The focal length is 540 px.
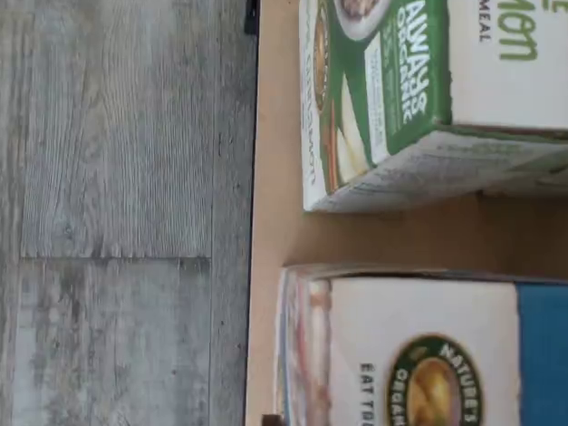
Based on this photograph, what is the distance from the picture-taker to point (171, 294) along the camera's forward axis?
393mm

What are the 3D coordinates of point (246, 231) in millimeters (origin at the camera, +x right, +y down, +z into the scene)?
(-27, 14, 403)

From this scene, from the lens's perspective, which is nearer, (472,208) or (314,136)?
(314,136)

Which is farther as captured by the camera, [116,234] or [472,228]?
[116,234]

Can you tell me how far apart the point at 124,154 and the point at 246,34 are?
5.08 inches

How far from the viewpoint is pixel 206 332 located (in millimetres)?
392

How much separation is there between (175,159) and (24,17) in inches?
5.94

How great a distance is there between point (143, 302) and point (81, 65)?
178 millimetres

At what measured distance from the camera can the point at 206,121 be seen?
16.13 inches

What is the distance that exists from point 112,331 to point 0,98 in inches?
7.30

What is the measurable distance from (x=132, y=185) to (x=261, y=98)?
0.127m

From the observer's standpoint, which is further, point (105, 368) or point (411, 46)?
point (105, 368)

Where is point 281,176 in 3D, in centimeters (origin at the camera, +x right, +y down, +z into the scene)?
(-0.2, -2.2, 32.9)

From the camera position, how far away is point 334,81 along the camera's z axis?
222 millimetres

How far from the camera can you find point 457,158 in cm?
15.6

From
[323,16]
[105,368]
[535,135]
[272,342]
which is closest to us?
[535,135]

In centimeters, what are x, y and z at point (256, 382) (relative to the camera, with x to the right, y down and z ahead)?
(-1.6, 9.8, 31.8)

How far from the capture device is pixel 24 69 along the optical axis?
0.403 meters

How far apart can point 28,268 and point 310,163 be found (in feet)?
0.745

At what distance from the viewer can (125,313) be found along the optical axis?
0.389 meters

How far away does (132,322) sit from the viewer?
0.388 metres

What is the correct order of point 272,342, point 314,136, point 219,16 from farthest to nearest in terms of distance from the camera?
1. point 219,16
2. point 272,342
3. point 314,136

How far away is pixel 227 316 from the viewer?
39.5 centimetres
